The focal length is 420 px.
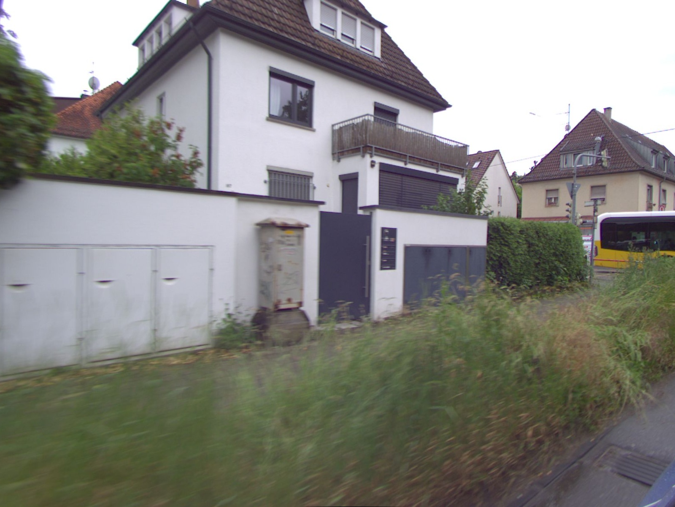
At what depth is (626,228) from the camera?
22517 mm

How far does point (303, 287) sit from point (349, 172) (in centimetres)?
795

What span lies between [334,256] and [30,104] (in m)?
4.12

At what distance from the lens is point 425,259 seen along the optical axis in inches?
314

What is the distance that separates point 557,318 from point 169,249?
18.2 feet

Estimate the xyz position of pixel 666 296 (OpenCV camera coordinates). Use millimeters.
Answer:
(4468, 565, 5525)

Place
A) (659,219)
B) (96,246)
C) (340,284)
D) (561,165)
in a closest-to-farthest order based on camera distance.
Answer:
(96,246)
(340,284)
(659,219)
(561,165)

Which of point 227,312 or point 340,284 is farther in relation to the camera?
point 340,284

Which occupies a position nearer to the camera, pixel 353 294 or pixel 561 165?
pixel 353 294

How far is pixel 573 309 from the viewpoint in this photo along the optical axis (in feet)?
20.9

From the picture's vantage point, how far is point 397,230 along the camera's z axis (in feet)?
24.5

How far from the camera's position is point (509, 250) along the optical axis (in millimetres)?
10072

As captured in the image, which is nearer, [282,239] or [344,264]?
[282,239]

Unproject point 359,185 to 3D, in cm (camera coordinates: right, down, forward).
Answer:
(71, -208, 1335)

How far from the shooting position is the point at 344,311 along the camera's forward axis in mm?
6859

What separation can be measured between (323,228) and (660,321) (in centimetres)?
468

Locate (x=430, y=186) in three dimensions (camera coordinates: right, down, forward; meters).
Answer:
(3.41, -2.33, 15.15)

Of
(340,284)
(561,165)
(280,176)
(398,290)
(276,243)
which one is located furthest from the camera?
(561,165)

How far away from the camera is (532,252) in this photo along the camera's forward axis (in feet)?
35.4

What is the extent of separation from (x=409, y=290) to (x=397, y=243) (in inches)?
35.4

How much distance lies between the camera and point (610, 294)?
20.6ft

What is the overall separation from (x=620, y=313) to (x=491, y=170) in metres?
44.6

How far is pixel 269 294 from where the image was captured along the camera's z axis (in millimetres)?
5578
